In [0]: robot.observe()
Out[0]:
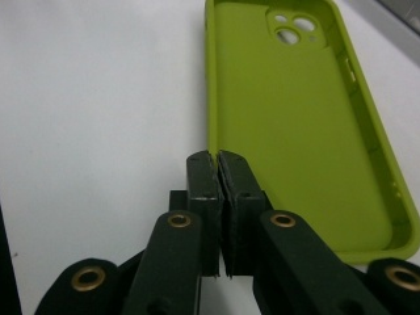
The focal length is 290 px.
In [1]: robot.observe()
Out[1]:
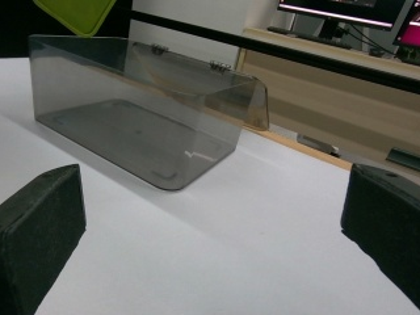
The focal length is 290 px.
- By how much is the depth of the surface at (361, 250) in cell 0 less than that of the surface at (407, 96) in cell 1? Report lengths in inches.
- 43.3 inches.
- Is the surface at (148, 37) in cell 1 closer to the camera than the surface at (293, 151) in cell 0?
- No.
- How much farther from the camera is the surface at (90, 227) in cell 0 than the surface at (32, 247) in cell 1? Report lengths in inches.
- 1.9 inches.
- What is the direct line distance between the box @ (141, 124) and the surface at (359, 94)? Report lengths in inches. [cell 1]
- Around 50.5 inches.
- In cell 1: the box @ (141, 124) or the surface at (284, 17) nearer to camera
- The box @ (141, 124).
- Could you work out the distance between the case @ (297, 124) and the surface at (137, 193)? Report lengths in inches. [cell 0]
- Around 3.4 inches.
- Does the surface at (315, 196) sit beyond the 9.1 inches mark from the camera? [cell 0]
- No.
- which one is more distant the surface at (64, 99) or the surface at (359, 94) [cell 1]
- The surface at (359, 94).
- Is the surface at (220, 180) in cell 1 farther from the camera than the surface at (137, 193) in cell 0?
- Yes.
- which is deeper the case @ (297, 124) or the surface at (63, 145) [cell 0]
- The case @ (297, 124).
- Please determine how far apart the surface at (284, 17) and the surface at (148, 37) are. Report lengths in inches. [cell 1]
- Around 41.1 inches.
